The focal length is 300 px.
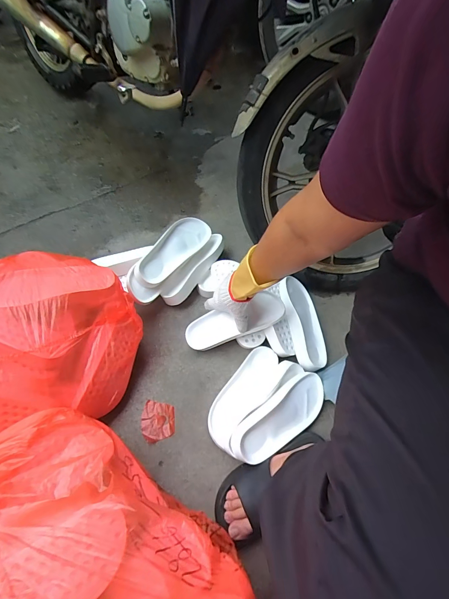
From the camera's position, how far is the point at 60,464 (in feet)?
1.553

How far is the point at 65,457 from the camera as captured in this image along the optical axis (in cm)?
48.5

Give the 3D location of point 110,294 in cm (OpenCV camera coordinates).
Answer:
(-24.4, -1.1, 65.0)

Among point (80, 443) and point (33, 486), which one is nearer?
point (33, 486)

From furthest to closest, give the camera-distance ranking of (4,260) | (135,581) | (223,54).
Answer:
1. (223,54)
2. (4,260)
3. (135,581)

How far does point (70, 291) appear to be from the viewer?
23.90 inches

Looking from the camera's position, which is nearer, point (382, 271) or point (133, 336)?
point (382, 271)

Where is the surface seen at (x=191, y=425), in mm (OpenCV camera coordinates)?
(-73, 281, 678)

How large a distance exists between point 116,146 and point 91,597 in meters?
1.244

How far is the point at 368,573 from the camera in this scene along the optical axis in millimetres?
177

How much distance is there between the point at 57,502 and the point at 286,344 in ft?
1.715

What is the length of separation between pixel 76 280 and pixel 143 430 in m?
0.352

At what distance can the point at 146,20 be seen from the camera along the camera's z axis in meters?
0.705

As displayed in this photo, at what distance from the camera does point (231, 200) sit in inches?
41.29

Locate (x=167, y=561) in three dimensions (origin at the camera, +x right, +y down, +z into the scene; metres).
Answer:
(-0.076, 0.350, 0.407)

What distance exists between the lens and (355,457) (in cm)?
22.6

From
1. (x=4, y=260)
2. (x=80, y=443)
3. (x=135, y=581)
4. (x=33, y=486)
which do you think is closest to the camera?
(x=135, y=581)

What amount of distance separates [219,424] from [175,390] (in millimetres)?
143

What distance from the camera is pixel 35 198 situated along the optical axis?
992 mm

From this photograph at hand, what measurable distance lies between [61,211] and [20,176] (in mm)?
232

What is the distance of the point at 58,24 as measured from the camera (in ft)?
3.039

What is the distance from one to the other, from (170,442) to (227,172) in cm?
90.8

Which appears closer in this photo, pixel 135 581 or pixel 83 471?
pixel 135 581
